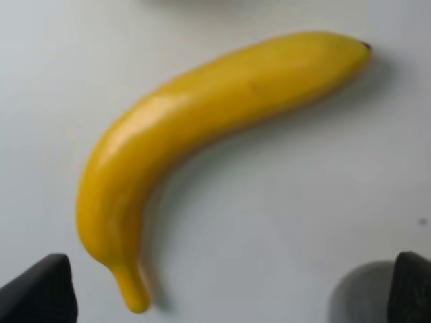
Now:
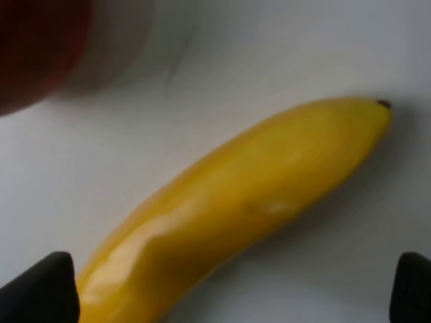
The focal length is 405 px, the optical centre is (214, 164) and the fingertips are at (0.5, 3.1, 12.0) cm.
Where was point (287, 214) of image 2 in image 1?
[276, 100]
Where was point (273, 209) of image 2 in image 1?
[268, 93]
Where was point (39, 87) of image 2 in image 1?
out of view
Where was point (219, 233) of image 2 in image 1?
[226, 100]
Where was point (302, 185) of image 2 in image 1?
[291, 82]
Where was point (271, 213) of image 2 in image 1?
[266, 96]
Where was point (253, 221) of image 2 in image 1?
[252, 98]
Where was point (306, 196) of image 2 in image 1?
[292, 91]
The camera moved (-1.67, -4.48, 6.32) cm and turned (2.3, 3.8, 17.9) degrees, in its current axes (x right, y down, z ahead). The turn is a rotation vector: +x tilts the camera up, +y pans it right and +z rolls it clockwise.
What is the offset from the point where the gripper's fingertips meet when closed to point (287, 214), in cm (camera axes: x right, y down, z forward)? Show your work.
Match in image 1: (276, 100)
Lens distortion: small
Without the rotation = (276, 100) rotated by (-2.3, -3.8, -17.9) degrees = (229, 105)
Disparity in y = 105 - 214 = -109 px
Pixels from centre = 105 - 164 = -59 px
Depth = (focal length * move down - pixels from centre * move ahead) / disparity = (405 * (-4.48) - (-59) * 6.32) / (-109) = (-1814.4 - (-372.88)) / (-109) = -1441.52 / (-109) = 13.2 cm
Right of the camera = (x - centre x) * depth / focal length = (287 - 214) * 13.2 / 405 = 2.4 cm
Down from the camera = (y - centre y) * depth / focal length = (214 - 164) * 13.2 / 405 = 1.6 cm
From the fingertips = (right, down, depth) - fingertips = (2.4, 1.6, 13.2) - (0.5, 3.1, 12.0) = (1.9, -1.5, 1.2) cm
Between the fingers? no
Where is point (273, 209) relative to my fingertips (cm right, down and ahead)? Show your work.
Match in image 1: (268, 93)
Lens distortion: small
Without the rotation = (268, 93) rotated by (-2.3, -3.8, -17.9) degrees = (219, 101)
Disparity in y = 101 - 209 = -108 px
Pixels from centre = 101 - 164 = -63 px
Depth = (focal length * move down - pixels from centre * move ahead) / disparity = (405 * (-4.48) - (-63) * 6.32) / (-108) = (-1814.4 - (-398.16)) / (-108) = -1416.24 / (-108) = 13.1 cm
Right of the camera = (x - centre x) * depth / focal length = (273 - 214) * 13.1 / 405 = 1.9 cm
Down from the camera = (y - centre y) * depth / focal length = (209 - 164) * 13.1 / 405 = 1.5 cm
From the fingertips = (right, down, depth) - fingertips = (1.9, 1.5, 13.1) - (0.5, 3.1, 12.0) = (1.4, -1.6, 1.1) cm
Between the fingers? no
